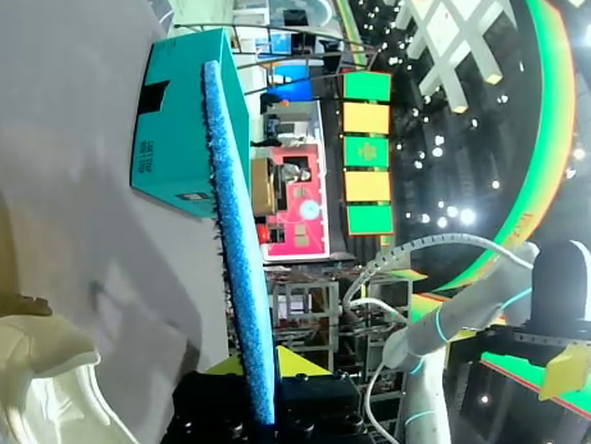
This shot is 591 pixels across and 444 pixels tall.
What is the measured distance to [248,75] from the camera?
4421mm

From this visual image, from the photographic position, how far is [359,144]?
6693 millimetres

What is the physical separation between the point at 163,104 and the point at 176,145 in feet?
0.28

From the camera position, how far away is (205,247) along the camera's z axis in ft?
2.44

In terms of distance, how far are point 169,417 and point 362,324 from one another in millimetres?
2360

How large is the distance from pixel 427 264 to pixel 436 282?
0.51 meters

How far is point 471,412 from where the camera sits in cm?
332.7

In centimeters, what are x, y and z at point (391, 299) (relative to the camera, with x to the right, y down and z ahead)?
(91.0, 70.7, 236.0)

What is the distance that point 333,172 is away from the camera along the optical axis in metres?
6.57

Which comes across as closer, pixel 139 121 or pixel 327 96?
pixel 139 121

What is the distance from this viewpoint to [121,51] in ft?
0.94

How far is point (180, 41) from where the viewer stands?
1.259 feet

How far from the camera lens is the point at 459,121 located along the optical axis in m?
4.54

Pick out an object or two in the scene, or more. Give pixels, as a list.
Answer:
- blue insole (235, 238)

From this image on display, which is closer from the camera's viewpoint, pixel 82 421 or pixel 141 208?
pixel 82 421

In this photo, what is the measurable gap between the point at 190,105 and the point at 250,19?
5.38 metres

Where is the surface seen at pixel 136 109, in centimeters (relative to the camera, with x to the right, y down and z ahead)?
(-25.2, -19.0, 35.9)

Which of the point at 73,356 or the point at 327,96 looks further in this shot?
the point at 327,96
